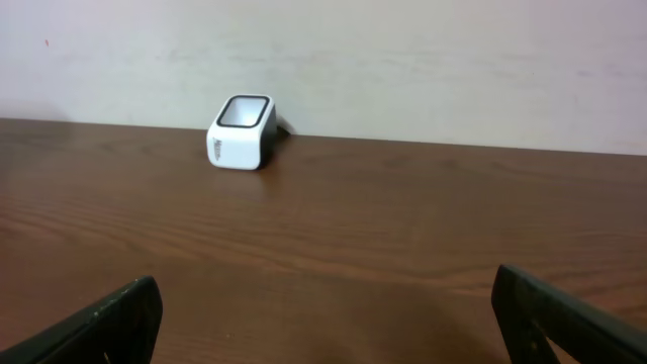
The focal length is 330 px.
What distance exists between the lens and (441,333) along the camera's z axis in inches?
10.60

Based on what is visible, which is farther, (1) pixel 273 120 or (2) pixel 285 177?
(1) pixel 273 120

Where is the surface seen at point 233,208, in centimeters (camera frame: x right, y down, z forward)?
(-11.5, 3.7, 43.0)

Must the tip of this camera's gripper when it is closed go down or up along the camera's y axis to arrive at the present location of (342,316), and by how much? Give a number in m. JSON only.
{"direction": "down", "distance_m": 0.084}

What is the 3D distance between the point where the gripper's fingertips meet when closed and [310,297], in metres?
0.221

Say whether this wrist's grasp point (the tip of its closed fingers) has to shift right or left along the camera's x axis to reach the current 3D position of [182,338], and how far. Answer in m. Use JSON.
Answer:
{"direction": "left", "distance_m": 0.114}

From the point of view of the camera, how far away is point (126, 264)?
344 millimetres

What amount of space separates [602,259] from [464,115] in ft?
0.972

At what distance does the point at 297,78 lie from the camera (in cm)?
58.5

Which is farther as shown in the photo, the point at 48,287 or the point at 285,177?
the point at 285,177

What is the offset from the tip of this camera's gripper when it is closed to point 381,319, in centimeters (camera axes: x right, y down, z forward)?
(5.3, 8.4, 18.7)

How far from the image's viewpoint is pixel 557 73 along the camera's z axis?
49.8 centimetres

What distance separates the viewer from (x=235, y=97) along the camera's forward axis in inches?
21.84

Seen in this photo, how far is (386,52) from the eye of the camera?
53.5 cm

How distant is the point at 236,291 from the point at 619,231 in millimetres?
431

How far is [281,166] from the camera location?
530 millimetres

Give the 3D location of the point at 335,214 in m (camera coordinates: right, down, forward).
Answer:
(0.018, 0.043, 0.414)

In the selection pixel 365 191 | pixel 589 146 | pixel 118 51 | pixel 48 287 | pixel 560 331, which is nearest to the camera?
pixel 560 331

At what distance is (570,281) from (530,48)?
0.354m

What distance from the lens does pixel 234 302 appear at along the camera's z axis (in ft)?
0.981

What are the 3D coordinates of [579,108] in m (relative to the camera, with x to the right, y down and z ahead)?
(0.411, -0.114, 0.514)

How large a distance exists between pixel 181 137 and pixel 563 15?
0.662m

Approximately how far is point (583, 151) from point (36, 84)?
42.78 inches

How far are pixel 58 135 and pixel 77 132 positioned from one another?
0.108 feet

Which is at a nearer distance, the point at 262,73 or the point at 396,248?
the point at 396,248

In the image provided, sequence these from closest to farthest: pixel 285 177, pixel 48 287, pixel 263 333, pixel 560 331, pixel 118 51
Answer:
pixel 560 331 → pixel 263 333 → pixel 48 287 → pixel 285 177 → pixel 118 51

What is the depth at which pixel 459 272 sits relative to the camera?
32.6 cm
